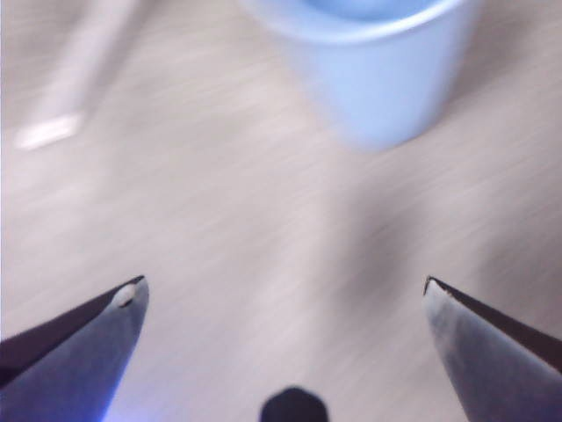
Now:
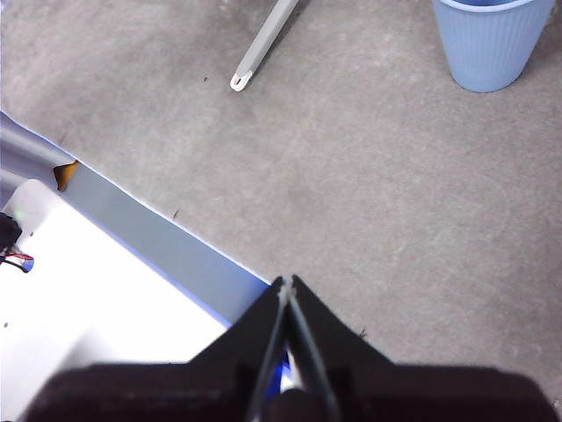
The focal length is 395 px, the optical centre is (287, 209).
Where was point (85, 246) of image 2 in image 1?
out of view
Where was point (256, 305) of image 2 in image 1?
on the gripper
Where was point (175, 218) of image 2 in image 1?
out of view
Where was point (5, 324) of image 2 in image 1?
out of view
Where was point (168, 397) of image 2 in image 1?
on the gripper
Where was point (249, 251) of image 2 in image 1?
hidden
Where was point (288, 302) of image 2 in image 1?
on the gripper
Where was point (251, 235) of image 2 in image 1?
hidden
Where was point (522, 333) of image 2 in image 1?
out of view
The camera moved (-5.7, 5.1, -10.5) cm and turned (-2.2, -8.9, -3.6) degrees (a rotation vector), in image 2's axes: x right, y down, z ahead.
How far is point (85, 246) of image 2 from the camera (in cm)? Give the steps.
Same point in image 1: out of view, so can't triangulate
Depth ≈ 43.9 cm
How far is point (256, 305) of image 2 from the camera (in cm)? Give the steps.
Same point in image 1: it moves with the camera, so can't triangulate
Depth ≈ 10.6 cm
